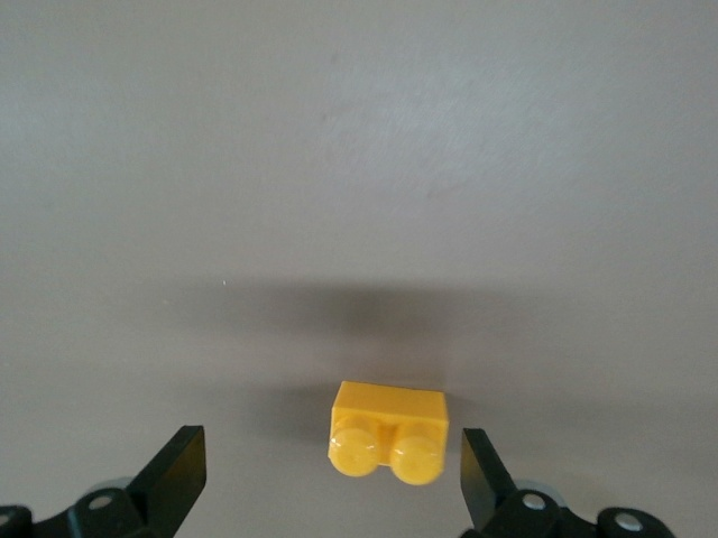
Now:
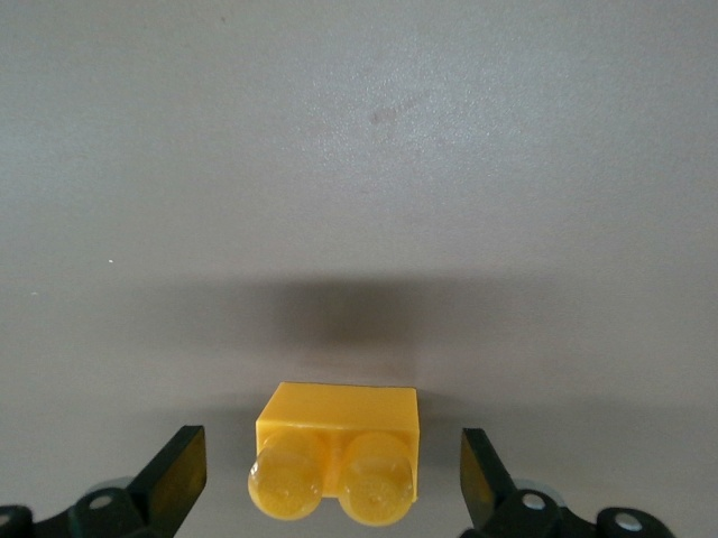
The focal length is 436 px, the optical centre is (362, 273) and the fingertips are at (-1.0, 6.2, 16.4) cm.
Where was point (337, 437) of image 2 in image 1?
[389, 422]
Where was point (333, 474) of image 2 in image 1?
[386, 449]
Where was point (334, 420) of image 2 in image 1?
[386, 410]
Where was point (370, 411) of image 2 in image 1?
[411, 406]
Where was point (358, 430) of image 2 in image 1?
[403, 418]
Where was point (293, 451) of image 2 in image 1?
[359, 430]
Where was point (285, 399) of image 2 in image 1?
[349, 393]
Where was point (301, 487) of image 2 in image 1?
[365, 455]
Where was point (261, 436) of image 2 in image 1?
[335, 418]
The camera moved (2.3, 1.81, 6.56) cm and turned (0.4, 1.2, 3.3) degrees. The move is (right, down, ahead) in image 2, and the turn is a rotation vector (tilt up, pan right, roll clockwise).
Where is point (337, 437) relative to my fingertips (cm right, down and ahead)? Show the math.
Match in image 1: (389, 422)
Lens distortion: small
Corrected for the turn = (389, 422) rotated by (-0.4, -1.2, -3.3) degrees = (389, 424)
Disparity in x = 389 - 337 = 52 px
Pixels from centre = 389 - 362 = 27 px
Depth = (focal length × move right - pixels from centre × move ahead) / disparity = (436 × 2.3 - 27 × 6.56) / 52 = (1002.8 - 177.12) / 52 = 825.68 / 52 = 15.9 cm
Right of the camera = (x - centre x) × depth / focal length = (337 - 362) × 15.9 / 436 = -0.9 cm
Down from the camera = (y - centre y) × depth / focal length = (437 - 273) × 15.9 / 436 = 6.0 cm
From the fingertips = (right, down, depth) - fingertips = (-0.9, 6.0, 15.9) - (-1.0, 6.2, 16.4) = (0.1, -0.2, -0.5) cm
Would closing now pinch that exact spot? yes
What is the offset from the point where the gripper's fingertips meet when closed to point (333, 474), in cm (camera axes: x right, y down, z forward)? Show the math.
Match in image 1: (386, 449)
Lens distortion: small
Corrected for the turn = (386, 449) rotated by (-0.4, -1.2, -3.3) degrees = (387, 451)
Disparity in x = 387 - 333 = 54 px
Pixels from centre = 387 - 362 = 25 px
Depth = (focal length × move right - pixels from centre × move ahead) / disparity = (436 × 2.3 - 25 × 6.56) / 54 = (1002.8 - 164) / 54 = 838.8 / 54 = 15.5 cm
Right of the camera = (x - centre x) × depth / focal length = (333 - 362) × 15.5 / 436 = -1.0 cm
Down from the camera = (y - centre y) × depth / focal length = (474 - 273) × 15.5 / 436 = 7.1 cm
From the fingertips = (right, down, depth) - fingertips = (-1.0, 7.1, 15.5) - (-1.0, 6.2, 16.4) = (0.0, 0.9, -0.9) cm
Would closing now pinch that exact spot? yes
